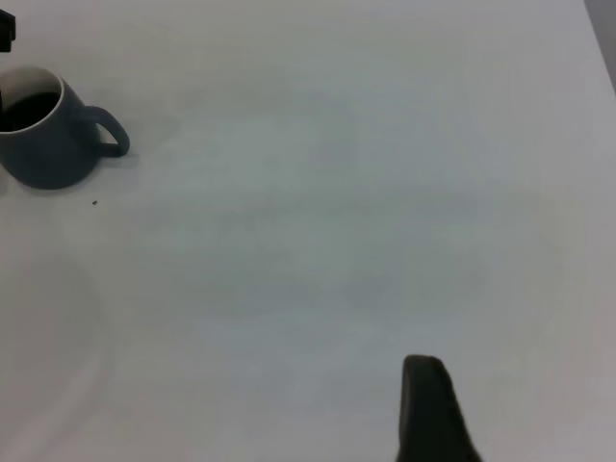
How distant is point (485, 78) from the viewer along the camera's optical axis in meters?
0.621

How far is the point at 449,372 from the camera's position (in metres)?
0.468

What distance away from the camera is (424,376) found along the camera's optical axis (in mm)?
115

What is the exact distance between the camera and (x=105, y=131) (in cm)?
59.7

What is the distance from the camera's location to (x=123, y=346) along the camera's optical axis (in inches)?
19.42

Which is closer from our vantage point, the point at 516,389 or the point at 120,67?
the point at 516,389

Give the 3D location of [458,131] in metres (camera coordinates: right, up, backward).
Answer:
(0.155, 0.105, -0.587)

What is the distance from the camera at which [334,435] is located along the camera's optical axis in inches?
17.49

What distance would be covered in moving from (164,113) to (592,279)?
43.8 centimetres

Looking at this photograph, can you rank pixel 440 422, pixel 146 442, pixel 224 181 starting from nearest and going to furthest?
1. pixel 440 422
2. pixel 146 442
3. pixel 224 181

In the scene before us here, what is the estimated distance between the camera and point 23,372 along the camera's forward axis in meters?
0.488

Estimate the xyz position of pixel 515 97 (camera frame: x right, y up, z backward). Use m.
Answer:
(0.218, 0.142, -0.607)

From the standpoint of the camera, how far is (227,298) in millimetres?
510

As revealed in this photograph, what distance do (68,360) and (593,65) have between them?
1.944 feet

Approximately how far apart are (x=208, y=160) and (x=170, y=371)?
214 millimetres

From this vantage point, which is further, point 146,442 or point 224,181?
point 224,181

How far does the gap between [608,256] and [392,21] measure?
346mm

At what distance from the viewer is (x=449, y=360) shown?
469 mm

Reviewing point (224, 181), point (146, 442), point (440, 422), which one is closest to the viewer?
point (440, 422)

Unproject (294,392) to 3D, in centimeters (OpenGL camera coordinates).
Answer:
(-0.7, -12.4, -46.3)

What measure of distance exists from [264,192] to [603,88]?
368 mm

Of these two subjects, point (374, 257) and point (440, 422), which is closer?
point (440, 422)

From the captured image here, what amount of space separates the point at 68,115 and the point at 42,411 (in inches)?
9.84
